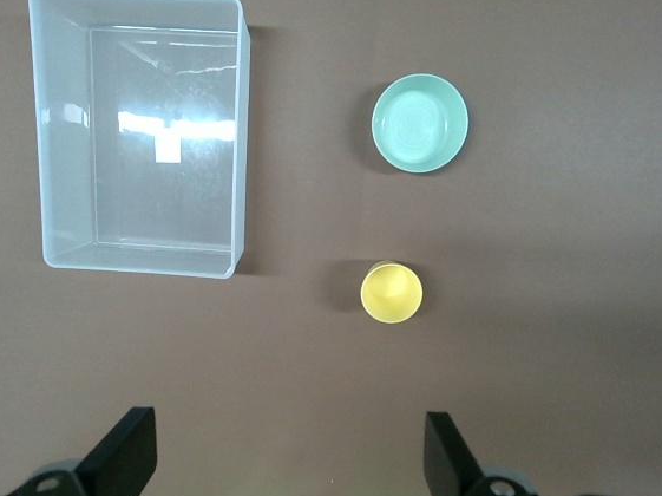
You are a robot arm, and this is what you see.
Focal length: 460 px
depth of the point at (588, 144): 24.5 in
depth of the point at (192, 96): 24.3 in
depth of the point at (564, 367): 26.4 in
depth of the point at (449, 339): 26.2 in
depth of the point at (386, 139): 24.5 in
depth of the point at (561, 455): 27.2 in
